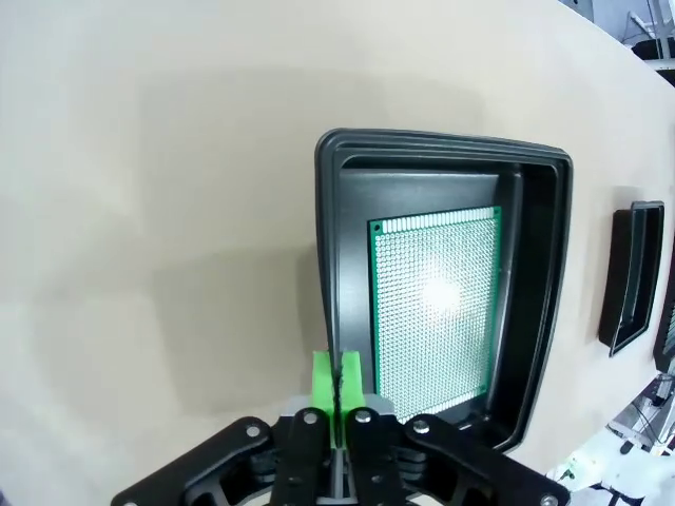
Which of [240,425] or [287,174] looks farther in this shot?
[287,174]

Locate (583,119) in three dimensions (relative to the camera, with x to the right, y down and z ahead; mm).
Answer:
(245, -138, 306)

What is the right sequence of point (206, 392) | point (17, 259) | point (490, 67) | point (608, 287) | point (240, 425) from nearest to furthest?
point (240, 425), point (17, 259), point (206, 392), point (490, 67), point (608, 287)

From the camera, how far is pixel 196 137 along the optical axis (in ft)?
0.59

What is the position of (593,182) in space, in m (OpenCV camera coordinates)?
(0.265, -0.078, 0.328)

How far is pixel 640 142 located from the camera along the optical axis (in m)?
0.37

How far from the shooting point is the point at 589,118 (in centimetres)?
31.0

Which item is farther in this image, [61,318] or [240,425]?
[61,318]

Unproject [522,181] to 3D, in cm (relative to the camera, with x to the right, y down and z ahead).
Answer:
(9.4, -3.9, 17.5)

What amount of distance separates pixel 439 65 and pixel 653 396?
1844mm

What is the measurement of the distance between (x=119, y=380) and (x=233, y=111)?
0.17m

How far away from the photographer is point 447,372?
0.19m

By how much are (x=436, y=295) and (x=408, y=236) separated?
0.111 feet

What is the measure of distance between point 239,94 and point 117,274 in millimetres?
116

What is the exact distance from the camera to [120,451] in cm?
19.4

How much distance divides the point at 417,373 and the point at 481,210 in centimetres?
8.7

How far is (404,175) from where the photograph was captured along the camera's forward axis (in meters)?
0.16

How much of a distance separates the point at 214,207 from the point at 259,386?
0.369 ft

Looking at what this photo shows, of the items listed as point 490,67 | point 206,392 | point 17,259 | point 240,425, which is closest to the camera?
point 240,425

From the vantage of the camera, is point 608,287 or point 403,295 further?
point 608,287

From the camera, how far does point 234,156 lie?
7.53 inches

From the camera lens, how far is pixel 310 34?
0.19m

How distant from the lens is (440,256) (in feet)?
0.56
